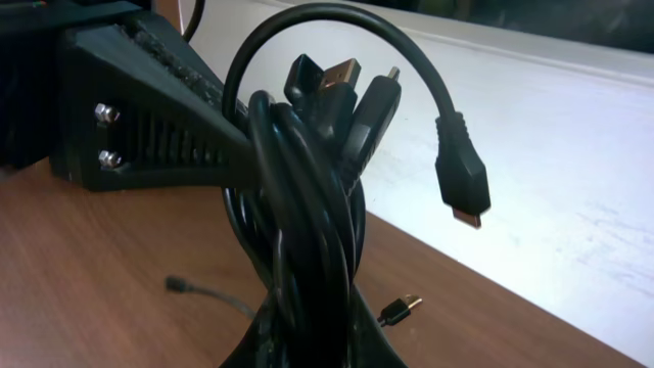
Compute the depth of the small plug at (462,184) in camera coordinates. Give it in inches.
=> 5.1 in from the camera.
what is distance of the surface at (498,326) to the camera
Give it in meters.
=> It's roughly 0.515 m from the lens.
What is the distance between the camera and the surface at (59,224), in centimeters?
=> 59.4 cm or so.
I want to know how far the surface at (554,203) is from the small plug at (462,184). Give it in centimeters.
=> Straight line: 46.1 cm.
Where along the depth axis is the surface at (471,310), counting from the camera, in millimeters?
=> The depth is 535 mm.
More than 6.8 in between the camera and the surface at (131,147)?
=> no
